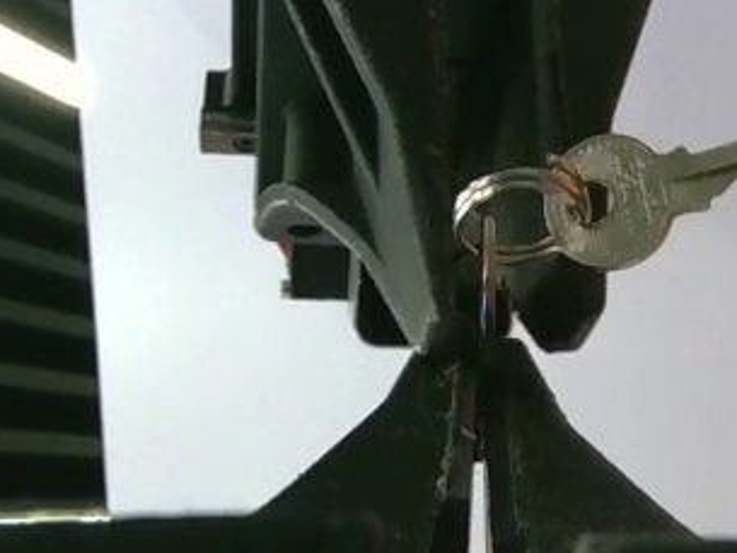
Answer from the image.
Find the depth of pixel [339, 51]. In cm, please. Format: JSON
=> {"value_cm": 15.1}
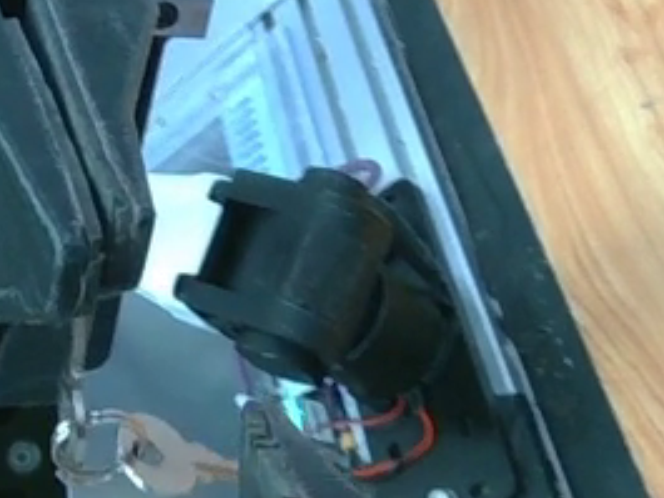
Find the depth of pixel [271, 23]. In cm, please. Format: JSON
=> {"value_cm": 77.1}
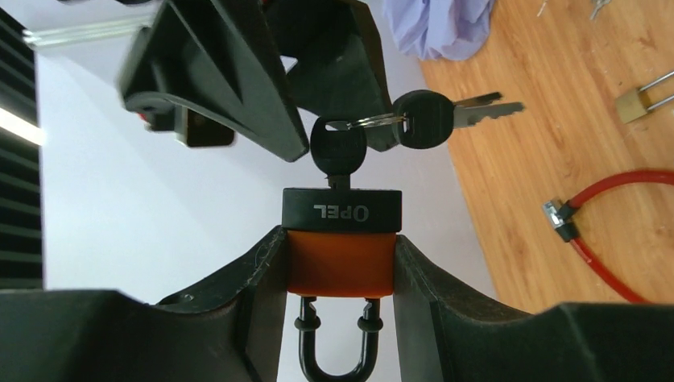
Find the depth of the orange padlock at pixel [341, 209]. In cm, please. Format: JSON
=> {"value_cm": 12.8}
